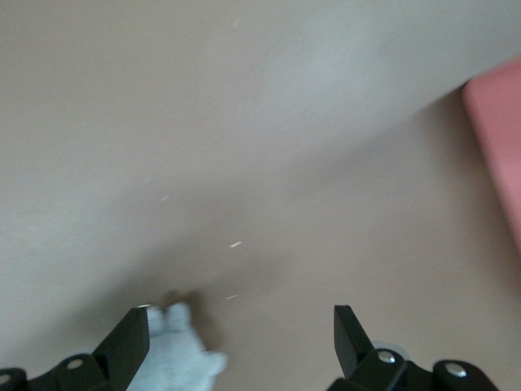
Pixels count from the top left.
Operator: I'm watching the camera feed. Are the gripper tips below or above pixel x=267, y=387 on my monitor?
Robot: above
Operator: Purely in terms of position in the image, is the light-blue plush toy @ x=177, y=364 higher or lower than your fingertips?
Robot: lower
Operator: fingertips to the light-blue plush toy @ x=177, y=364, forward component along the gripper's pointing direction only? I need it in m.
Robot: 0.085 m
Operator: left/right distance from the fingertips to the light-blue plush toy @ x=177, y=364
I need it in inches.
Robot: left: 2.3 in
